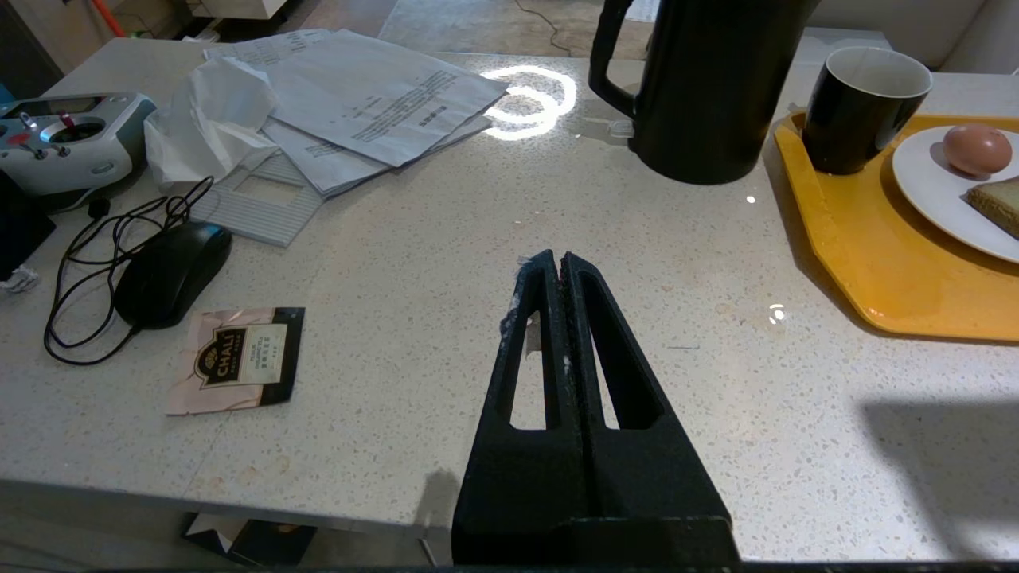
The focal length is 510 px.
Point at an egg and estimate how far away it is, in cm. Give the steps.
Position in the image: (978, 148)
Edges: (977, 123), (977, 176)
Size in pixels = 176 − 123 = 53 px
Actual size ≈ 5.2 cm
Distance from the camera = focal length × actual size / size in pixels = 510 × 5.2 / 53 = 50.0 cm
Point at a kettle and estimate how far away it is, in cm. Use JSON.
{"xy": [723, 44], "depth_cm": 42.5}
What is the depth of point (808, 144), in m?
0.520
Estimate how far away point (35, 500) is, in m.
0.373
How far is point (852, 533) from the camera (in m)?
0.322
